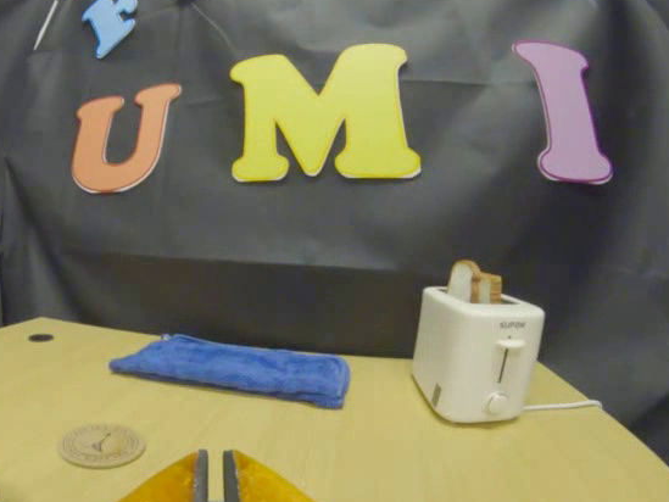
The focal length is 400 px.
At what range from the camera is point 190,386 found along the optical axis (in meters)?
0.487

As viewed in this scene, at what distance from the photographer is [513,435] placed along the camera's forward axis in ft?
1.280

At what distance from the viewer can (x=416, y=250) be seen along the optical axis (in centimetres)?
64.6

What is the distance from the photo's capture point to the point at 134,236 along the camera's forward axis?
2.435 feet

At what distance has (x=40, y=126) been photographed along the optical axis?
0.832 meters

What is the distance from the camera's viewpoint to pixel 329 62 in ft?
2.252

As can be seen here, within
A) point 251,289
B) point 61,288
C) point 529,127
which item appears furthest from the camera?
point 61,288

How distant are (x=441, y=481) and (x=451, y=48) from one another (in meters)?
0.756

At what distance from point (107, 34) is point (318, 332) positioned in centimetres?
110.3

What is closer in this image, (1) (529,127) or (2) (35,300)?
(1) (529,127)

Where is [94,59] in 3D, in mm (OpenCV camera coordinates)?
(-633, -668, 843)

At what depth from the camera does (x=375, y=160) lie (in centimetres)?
66.3

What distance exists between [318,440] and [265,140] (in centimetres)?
59.4

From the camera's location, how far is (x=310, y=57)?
0.697 meters

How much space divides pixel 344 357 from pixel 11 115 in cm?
126.1

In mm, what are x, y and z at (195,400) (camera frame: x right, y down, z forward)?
(-173, 221, 447)

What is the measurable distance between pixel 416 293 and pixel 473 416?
0.278 metres

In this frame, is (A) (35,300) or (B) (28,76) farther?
(B) (28,76)

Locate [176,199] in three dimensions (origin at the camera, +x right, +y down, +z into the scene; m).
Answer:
(-0.317, -0.126, 0.741)

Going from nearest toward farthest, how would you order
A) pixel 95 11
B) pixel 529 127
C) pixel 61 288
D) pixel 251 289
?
pixel 529 127, pixel 251 289, pixel 61 288, pixel 95 11

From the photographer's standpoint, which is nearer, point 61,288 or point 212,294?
point 212,294

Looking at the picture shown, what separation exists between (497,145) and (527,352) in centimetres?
38.1

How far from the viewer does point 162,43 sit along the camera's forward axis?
0.796m
